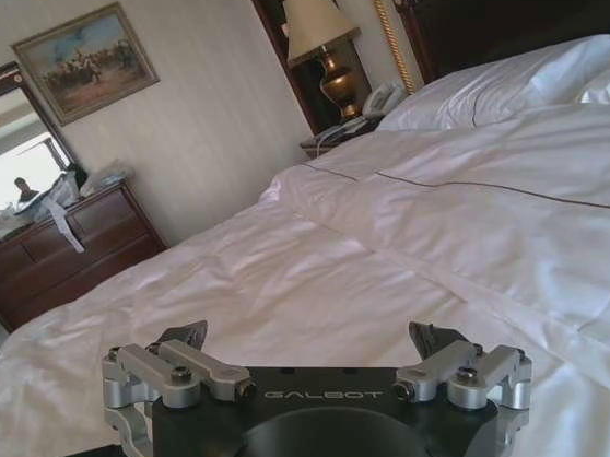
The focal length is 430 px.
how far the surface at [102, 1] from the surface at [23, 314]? Approx. 8 ft.
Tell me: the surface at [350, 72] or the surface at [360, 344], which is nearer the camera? The surface at [360, 344].
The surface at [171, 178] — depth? Approx. 11 ft.
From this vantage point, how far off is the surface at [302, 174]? Approx. 5 ft.
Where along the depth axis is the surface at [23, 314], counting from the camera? Approx. 9 ft.
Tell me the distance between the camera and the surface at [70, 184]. Approx. 9 ft.
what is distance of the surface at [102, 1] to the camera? Approx. 10 ft.
